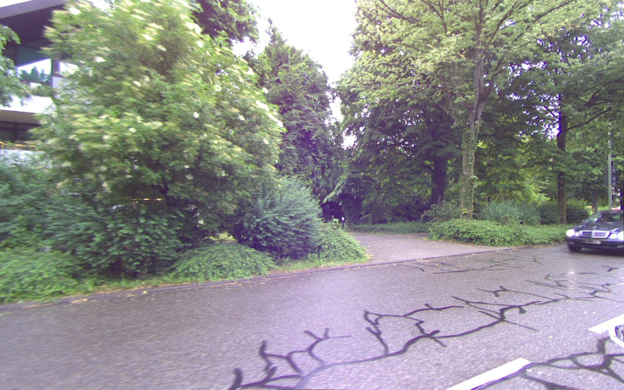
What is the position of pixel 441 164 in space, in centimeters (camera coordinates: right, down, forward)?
(666, -166, 1679)

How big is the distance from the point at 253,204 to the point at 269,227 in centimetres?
65

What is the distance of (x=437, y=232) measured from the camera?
1428cm

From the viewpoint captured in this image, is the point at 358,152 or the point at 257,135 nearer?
the point at 257,135

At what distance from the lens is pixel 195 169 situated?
7.04 meters

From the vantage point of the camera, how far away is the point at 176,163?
5.67 m

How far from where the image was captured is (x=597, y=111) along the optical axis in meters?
17.3

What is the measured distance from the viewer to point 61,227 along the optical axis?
608 centimetres

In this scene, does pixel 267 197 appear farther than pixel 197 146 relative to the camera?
Yes

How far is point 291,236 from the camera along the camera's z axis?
313 inches

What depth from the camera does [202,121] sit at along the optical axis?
6259 mm

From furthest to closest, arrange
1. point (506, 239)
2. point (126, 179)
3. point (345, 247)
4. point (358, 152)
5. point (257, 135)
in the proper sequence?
point (358, 152) → point (506, 239) → point (345, 247) → point (257, 135) → point (126, 179)

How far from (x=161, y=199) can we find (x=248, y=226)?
1901 millimetres

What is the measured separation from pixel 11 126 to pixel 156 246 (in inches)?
766

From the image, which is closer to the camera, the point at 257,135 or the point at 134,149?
the point at 134,149

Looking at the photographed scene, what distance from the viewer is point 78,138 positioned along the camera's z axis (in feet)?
17.3

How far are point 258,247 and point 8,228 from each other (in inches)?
182

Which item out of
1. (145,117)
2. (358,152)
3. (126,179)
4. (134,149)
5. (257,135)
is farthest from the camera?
(358,152)

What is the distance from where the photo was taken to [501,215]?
1349cm

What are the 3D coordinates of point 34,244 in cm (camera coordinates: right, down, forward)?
(-513, 82, 586)

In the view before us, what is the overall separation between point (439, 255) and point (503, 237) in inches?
185

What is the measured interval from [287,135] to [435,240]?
7.05 metres

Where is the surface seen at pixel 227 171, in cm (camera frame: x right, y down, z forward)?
(-200, -57, 732)
